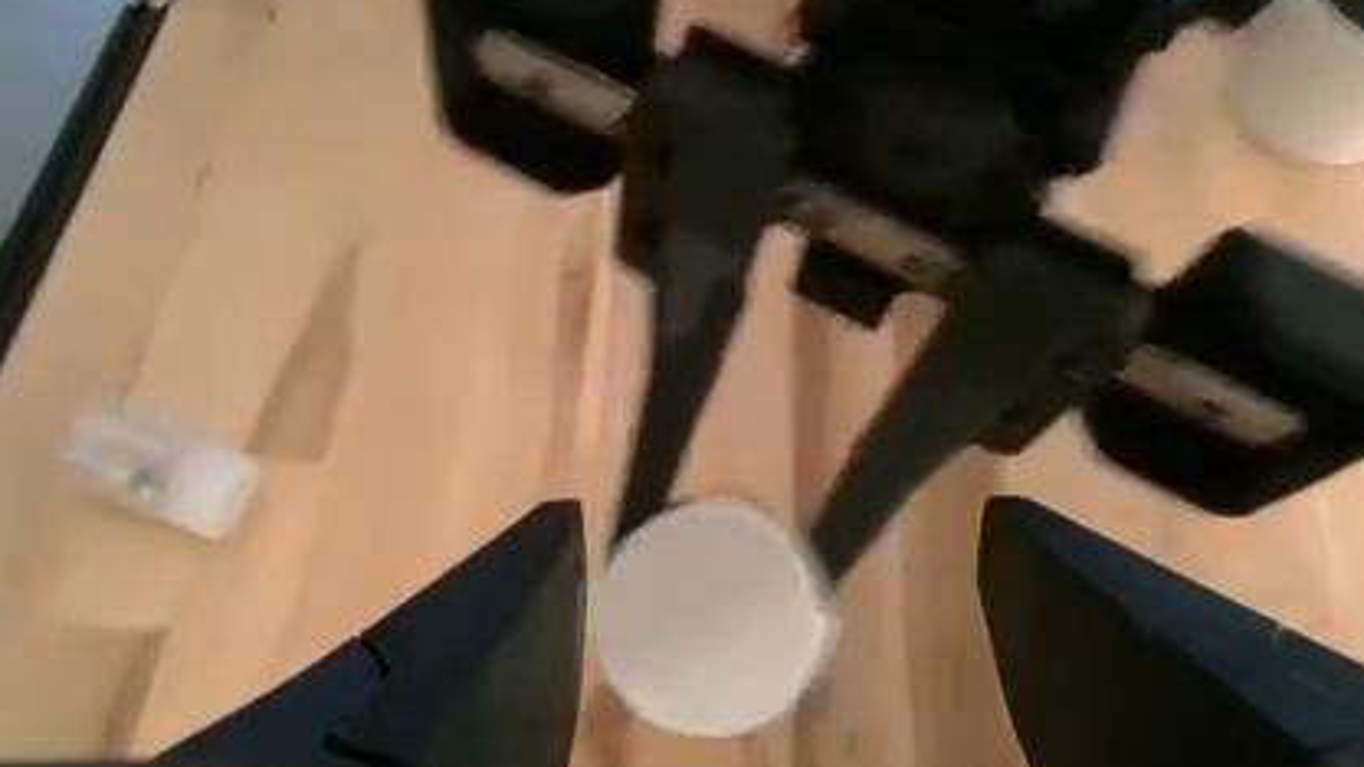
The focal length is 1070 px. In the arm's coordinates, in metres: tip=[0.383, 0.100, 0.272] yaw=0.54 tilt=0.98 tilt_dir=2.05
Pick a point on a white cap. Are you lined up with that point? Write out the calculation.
White cap: at (713, 591)
Spot straight below the gripper: (771, 622)
Gap right in the image ≈ -0.007 m
Gap up in the image ≈ 0.003 m
Image right, in the arm's axes = (cos(yaw), sin(yaw)) = (cos(0.54), sin(0.54)) = (0.858, 0.514)
Image up, in the arm's axes = (-sin(yaw), cos(yaw)) = (-0.514, 0.858)
Move = gap right · image right + gap up · image up = -0.007 · (0.858, 0.514) + 0.003 · (-0.514, 0.858) = (-0.008, -0.001) m
New position = tip + move = (0.383, 0.100) + (-0.008, -0.001) = (0.375, 0.099) m
Distance to move = √((-0.008)² + (-0.001)²) = 0.008 m
Lined up (within 0.02 m)? 0.008 < 0.02, so yes
